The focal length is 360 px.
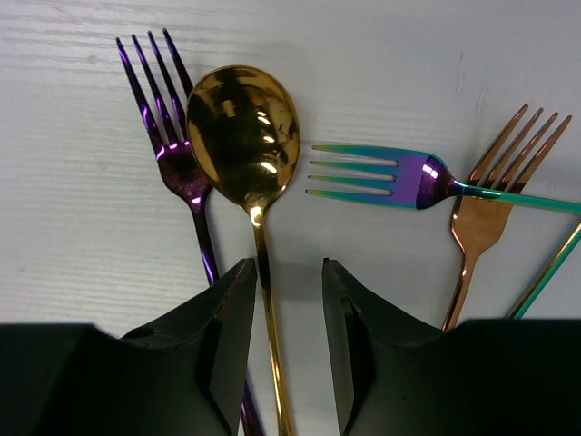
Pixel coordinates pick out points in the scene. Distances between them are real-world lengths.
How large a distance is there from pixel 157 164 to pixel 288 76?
6.1cm

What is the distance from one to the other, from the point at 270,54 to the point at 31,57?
0.088 m

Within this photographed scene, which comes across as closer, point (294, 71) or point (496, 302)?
point (294, 71)

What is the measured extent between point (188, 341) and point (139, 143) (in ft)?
0.330

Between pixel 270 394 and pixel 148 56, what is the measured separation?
0.155 meters

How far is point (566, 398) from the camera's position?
0.096 ft

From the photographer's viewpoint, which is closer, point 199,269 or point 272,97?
point 272,97

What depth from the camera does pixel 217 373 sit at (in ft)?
0.259

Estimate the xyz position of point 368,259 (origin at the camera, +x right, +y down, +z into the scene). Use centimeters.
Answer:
(3.5, 1.8, 15.3)

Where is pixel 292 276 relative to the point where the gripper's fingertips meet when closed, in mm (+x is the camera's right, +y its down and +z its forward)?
(2, 5, 5)

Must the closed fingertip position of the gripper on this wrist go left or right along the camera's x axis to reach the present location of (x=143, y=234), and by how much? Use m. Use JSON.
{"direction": "left", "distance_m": 0.059}

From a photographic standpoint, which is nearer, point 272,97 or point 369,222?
point 272,97

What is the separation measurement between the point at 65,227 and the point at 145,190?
0.038 metres

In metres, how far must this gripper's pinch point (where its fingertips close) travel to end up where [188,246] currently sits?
0.042

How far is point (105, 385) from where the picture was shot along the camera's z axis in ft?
0.130

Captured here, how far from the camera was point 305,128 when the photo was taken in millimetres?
139

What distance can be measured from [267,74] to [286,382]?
0.135 m

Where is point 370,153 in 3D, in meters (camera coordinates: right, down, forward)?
(0.033, -0.025, 0.141)

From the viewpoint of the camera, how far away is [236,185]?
5.24 inches

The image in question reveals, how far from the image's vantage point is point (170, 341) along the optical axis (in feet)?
0.215

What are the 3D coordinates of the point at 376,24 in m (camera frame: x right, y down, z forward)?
(0.033, -0.071, 0.130)

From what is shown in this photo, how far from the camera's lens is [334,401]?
0.560 ft

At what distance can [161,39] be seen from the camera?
130 millimetres

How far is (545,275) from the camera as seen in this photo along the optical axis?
0.155m

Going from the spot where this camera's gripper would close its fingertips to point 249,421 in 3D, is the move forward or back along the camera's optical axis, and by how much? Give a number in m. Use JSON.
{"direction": "forward", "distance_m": 0.019}
